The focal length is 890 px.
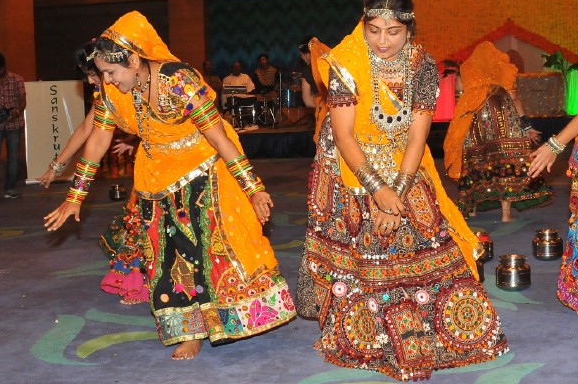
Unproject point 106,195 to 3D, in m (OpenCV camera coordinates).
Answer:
(-1.90, 0.03, 9.64)

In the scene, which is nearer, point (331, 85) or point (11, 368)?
point (331, 85)

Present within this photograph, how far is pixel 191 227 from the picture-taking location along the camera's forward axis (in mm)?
3771

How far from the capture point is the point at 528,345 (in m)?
3.65

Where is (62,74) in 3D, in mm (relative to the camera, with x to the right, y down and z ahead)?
(-5083, -2690, 20632)

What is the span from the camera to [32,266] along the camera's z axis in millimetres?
6006

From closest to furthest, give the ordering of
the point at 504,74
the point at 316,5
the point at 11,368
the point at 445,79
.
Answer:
the point at 11,368 < the point at 504,74 < the point at 445,79 < the point at 316,5

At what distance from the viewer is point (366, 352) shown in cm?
342

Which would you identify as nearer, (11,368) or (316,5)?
(11,368)

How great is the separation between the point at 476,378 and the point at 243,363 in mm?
976

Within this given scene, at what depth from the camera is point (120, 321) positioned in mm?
4500

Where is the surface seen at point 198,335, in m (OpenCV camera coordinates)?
(-0.37, 0.59, 3.79)

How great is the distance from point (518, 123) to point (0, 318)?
13.0 feet

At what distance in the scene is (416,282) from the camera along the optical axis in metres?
3.34

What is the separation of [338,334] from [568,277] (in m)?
1.24

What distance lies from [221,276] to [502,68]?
3587 mm

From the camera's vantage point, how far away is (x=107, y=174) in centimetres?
1172

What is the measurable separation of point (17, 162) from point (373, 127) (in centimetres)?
729

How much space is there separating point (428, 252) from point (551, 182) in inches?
234

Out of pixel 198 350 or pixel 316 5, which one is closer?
pixel 198 350

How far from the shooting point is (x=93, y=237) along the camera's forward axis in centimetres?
698

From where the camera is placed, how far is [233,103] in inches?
632

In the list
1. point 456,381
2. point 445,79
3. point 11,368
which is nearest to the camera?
point 456,381
